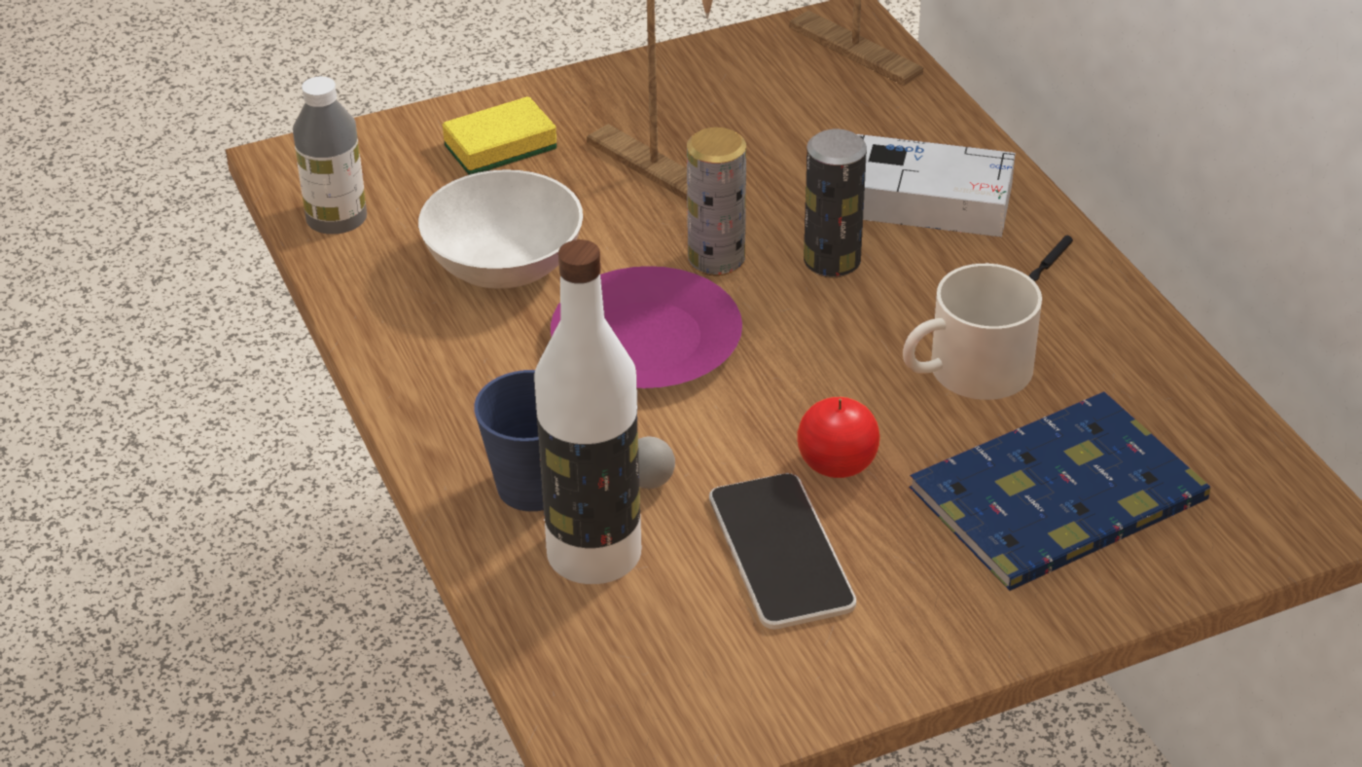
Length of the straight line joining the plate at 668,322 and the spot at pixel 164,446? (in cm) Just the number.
107
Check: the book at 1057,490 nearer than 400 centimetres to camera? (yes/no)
yes
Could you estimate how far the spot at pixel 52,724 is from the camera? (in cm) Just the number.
252
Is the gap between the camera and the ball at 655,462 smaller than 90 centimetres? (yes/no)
no
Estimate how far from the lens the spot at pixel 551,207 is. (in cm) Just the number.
211
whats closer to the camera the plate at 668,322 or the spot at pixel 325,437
plate at 668,322
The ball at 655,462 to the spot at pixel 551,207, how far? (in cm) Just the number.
37
